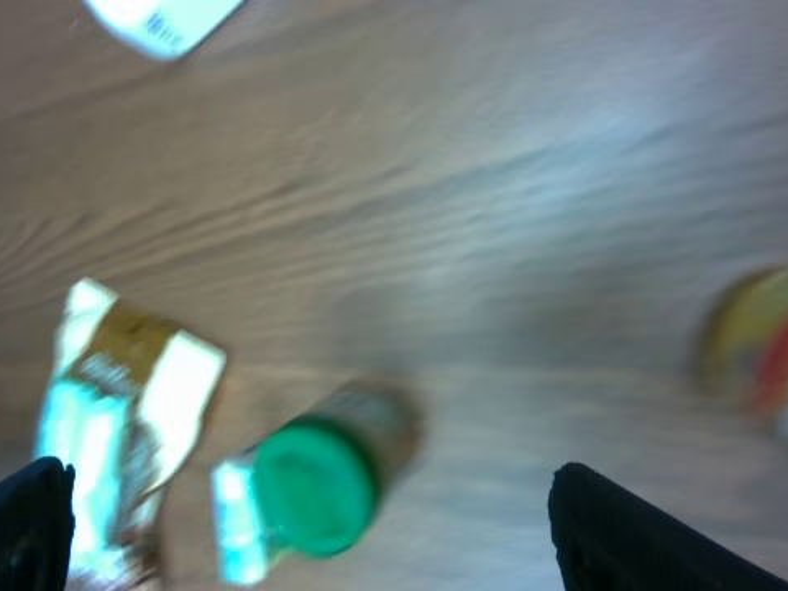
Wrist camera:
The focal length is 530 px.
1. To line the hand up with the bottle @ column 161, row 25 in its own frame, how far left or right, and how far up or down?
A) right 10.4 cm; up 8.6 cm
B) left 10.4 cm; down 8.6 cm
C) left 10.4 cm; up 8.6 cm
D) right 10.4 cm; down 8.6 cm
C
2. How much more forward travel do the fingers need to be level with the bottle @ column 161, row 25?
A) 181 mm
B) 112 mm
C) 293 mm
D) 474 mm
C
